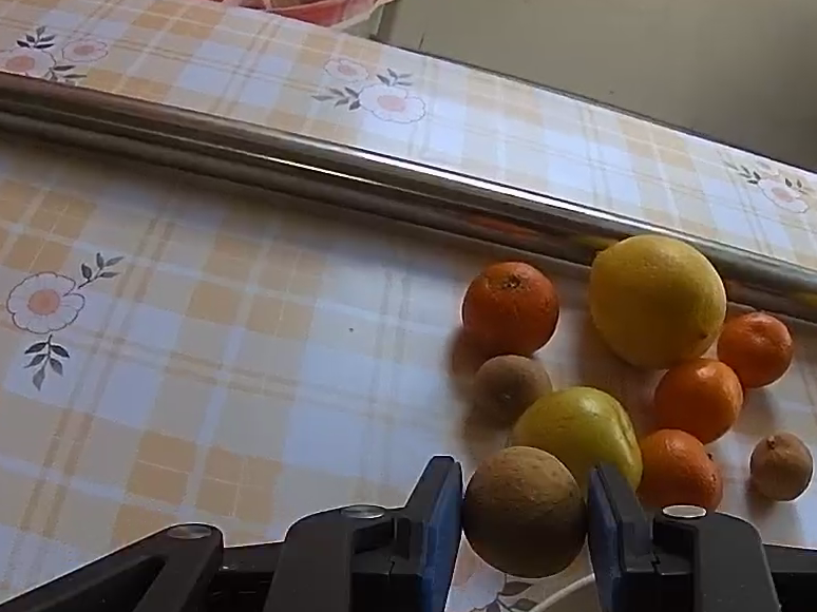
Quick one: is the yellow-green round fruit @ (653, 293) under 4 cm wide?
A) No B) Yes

A)

